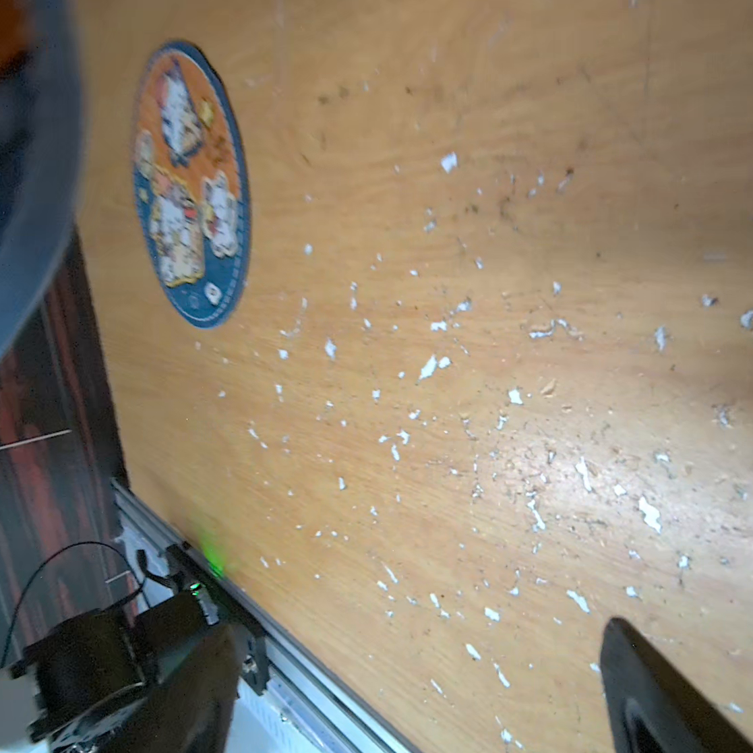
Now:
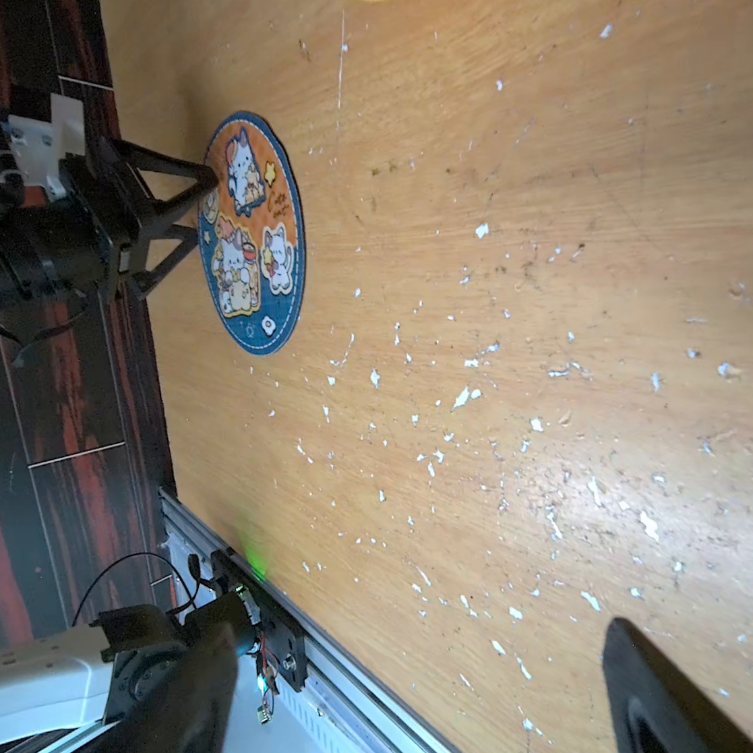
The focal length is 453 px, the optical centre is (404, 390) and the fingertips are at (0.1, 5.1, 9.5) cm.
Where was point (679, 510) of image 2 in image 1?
[686, 495]
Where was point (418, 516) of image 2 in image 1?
[382, 505]
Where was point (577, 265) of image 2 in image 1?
[564, 198]
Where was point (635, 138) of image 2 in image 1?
[638, 24]
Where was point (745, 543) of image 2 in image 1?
out of view
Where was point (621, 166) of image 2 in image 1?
[621, 64]
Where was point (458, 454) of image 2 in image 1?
[425, 434]
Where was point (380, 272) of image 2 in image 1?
[332, 223]
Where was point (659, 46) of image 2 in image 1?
out of view
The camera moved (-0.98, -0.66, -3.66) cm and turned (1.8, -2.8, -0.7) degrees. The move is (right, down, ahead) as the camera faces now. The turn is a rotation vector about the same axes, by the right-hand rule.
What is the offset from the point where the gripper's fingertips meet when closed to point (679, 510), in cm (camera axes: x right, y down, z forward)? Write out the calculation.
Same point in image 1: (686, 495)
Lens distortion: small
Without the rotation = (686, 495) rotated by (-1.8, 2.8, 0.7) degrees = (719, 518)
Shift in x = 719 − 679 = 40 px
Pixels from centre = 719 − 404 = 315 px
Depth = (focal length × move right − pixels from centre × move ahead) / shift = (453 × (-0.98) − 315 × (-3.66)) / 40 = (-443.94 − (-1152.9)) / 40 = 708.96 / 40 = 17.7 cm
Right of the camera ≈ 10.8 cm
Down from the camera ≈ 4.4 cm
From the fingertips = (right, down, depth) − fingertips = (10.8, 4.4, 17.7) − (0.1, 5.1, 9.5) = (10.7, -0.7, 8.2) cm
Between the fingers? no
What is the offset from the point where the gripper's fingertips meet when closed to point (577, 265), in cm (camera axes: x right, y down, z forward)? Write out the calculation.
Same point in image 1: (564, 198)
Lens distortion: small
Without the rotation = (564, 198) rotated by (-1.8, 2.8, 0.7) degrees = (589, 213)
Shift in y = 213 − 265 = -52 px
Pixels from centre = 213 − 390 = -177 px
Depth = (focal length × move down − pixels from centre × move ahead) / shift = (453 × (-0.66) − (-177) × (-3.66)) / (-52) = (-298.98 − 647.82) / (-52) = -946.8 / (-52) = 18.2 cm
Right of the camera ≈ 7.0 cm
Down from the camera ≈ -4.7 cm
From the fingertips = (right, down, depth) − fingertips = (7.0, -4.7, 18.2) − (0.1, 5.1, 9.5) = (6.9, -9.8, 8.7) cm
Between the fingers? no
